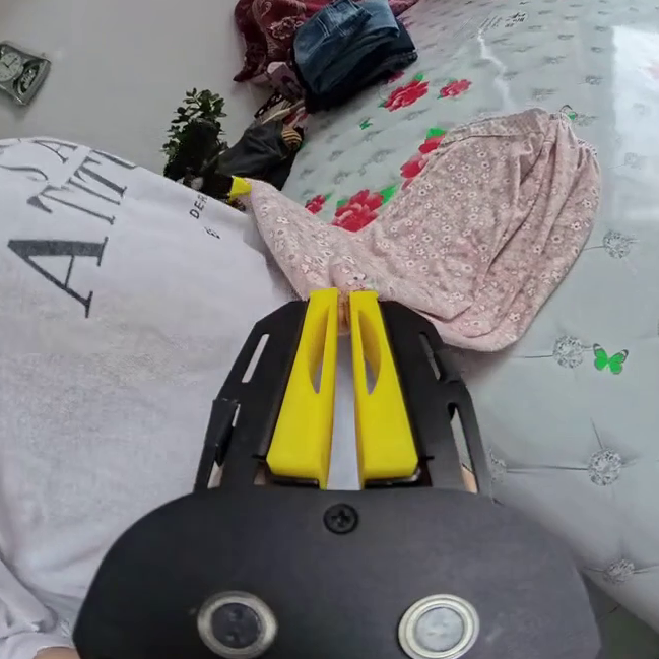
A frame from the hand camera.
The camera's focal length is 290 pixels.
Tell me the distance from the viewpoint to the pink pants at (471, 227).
11.9 in
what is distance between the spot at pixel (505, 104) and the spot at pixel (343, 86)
21.3 in
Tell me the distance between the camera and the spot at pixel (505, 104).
13.1 in
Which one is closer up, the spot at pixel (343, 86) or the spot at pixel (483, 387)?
the spot at pixel (483, 387)
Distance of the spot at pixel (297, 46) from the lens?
24.3 in
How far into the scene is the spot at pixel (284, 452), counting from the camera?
2.6 in
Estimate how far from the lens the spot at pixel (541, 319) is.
9.4 in
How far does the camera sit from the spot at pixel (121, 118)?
38.6 in
